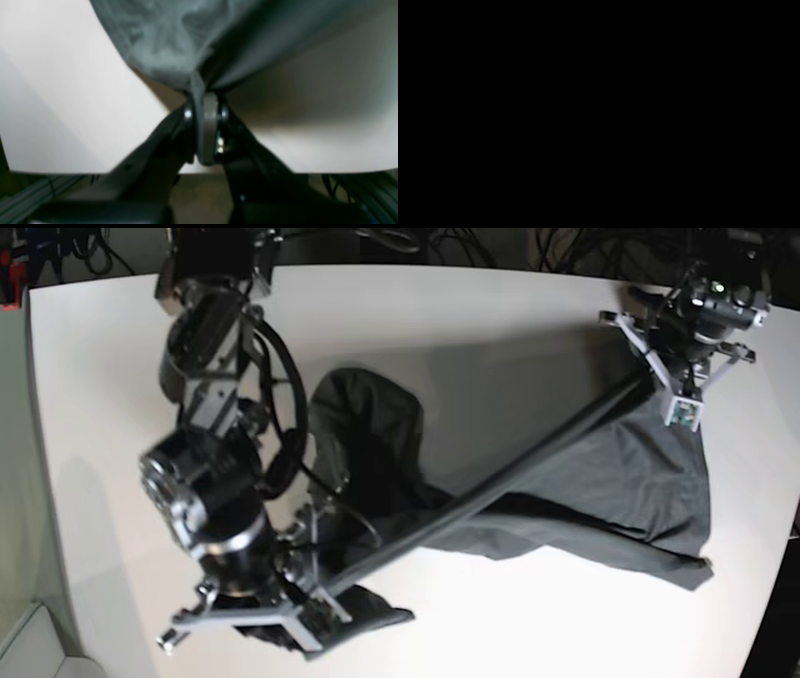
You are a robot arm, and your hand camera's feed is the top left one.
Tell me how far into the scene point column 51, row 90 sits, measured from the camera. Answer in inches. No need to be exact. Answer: about 8 in
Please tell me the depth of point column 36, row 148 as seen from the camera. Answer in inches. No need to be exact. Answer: about 9 in
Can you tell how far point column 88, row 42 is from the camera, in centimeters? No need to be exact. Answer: about 18 cm
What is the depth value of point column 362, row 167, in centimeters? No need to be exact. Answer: about 14 cm
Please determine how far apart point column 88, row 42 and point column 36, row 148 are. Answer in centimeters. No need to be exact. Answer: about 16 cm
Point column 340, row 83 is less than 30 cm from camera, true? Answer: yes
